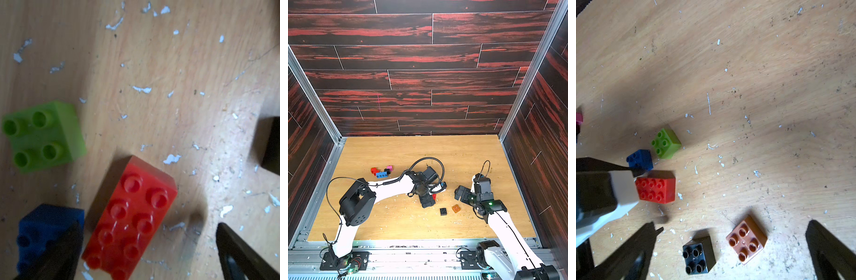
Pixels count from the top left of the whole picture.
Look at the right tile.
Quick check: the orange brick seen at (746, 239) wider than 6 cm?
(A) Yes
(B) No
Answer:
B
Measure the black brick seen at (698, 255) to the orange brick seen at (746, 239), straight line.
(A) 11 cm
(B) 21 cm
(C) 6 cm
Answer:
C
